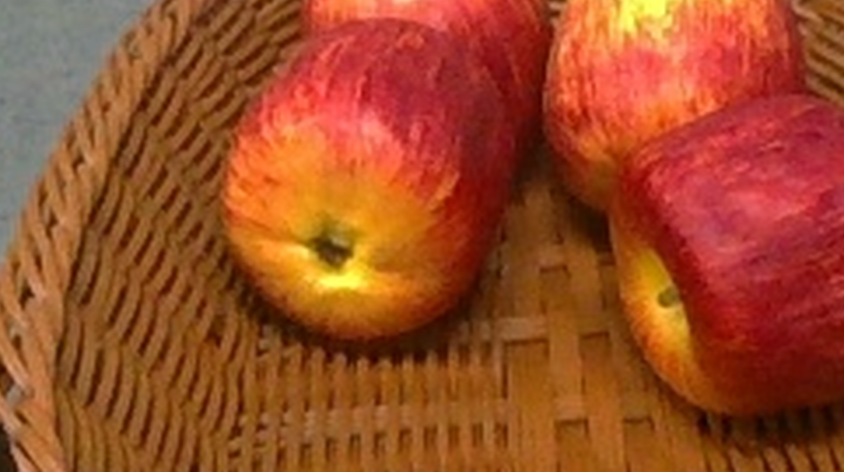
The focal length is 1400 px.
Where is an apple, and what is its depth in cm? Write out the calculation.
Location: (772, 222)
Opposite edges: (752, 102), (798, 406)
Size in pixels = √((798 - 752)² + (406 - 102)²) = 307 px
True size ≈ 6.6 cm
Distance = focal length · true size / size in pixels = 1400 · 6.6 / 307 = 30.1 cm
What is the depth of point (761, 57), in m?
0.34
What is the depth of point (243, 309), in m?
0.34
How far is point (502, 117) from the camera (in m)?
0.34
